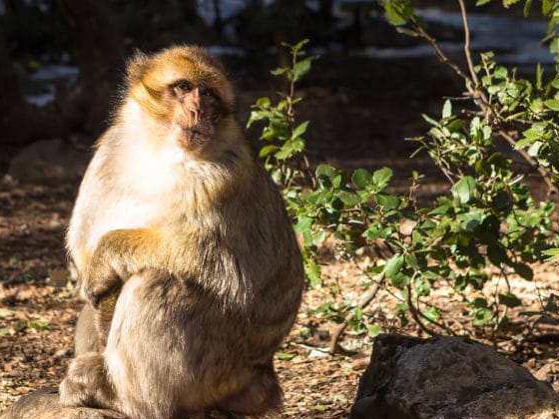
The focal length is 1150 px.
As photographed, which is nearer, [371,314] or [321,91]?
[371,314]

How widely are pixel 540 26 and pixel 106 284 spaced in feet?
48.5

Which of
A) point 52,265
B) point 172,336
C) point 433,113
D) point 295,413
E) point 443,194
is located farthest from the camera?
point 433,113

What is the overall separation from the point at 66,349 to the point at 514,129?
2470 millimetres

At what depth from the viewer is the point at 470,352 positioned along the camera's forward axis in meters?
4.49

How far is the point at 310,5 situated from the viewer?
56.2 ft

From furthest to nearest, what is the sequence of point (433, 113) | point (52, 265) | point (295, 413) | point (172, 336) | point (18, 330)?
point (433, 113), point (52, 265), point (18, 330), point (295, 413), point (172, 336)

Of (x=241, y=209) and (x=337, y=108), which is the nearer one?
(x=241, y=209)

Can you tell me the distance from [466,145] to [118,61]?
5.71m

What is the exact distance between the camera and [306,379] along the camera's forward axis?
5.41 meters

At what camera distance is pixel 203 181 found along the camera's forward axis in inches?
154

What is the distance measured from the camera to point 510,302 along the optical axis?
4926 mm

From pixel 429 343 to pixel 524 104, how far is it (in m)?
1.11

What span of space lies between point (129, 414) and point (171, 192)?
0.79 m

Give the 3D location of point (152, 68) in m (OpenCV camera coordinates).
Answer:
(-0.44, -0.49, 3.99)

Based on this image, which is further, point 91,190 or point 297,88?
point 297,88

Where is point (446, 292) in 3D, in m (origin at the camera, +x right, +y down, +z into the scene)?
(0.95, 0.48, 6.54)

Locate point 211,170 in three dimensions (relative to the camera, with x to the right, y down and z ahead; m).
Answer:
(-0.23, -0.13, 3.93)

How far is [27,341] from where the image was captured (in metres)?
5.97

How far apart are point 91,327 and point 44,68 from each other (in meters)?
10.3

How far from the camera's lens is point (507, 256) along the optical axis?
498 cm

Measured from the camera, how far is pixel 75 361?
4065 millimetres

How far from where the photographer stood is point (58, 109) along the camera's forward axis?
10792 mm
